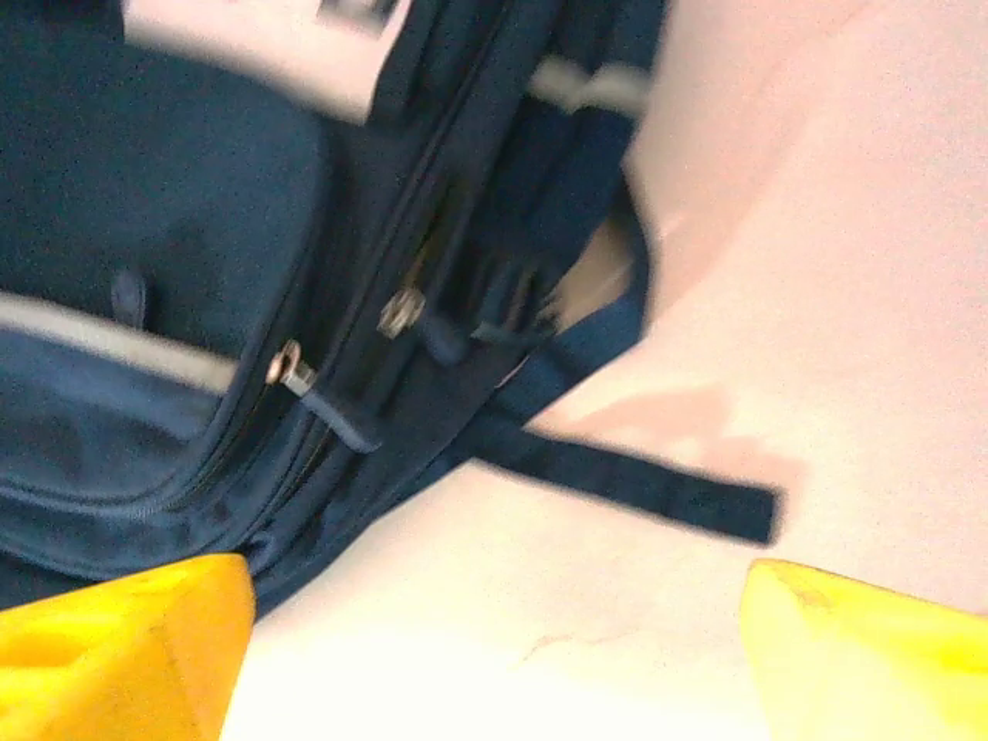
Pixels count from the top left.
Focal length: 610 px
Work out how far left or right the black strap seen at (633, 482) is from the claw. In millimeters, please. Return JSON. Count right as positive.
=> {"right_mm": 59}
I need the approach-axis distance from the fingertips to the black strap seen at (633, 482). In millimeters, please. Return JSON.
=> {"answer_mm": 142}
